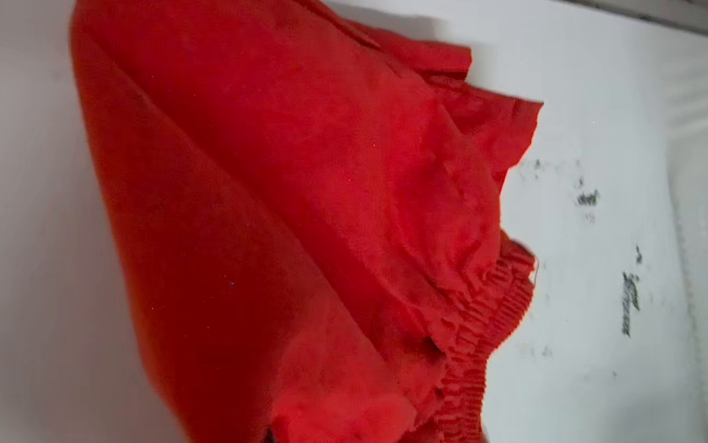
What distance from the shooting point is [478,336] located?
328 mm

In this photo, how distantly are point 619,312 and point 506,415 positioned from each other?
143 millimetres

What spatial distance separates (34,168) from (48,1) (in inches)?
2.72

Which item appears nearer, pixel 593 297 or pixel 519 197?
pixel 519 197

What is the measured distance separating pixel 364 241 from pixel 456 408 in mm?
123

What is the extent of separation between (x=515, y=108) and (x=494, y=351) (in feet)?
0.495

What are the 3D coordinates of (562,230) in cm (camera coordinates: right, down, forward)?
(14.6, 0.3, 38.9)

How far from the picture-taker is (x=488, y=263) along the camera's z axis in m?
0.326

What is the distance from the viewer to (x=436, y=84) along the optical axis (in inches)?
11.83

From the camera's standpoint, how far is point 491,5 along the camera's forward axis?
1.106 ft

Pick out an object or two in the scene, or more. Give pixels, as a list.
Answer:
- red shorts [294,200]

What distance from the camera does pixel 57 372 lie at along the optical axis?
177 millimetres

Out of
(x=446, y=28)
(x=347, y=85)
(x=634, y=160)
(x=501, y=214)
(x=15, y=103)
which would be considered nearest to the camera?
(x=15, y=103)

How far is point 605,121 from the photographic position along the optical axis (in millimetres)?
420

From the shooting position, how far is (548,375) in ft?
1.252

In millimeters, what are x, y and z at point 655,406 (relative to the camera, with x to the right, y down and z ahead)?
(236, 139, 467)

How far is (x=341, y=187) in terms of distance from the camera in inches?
9.91

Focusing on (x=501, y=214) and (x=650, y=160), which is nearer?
(x=501, y=214)
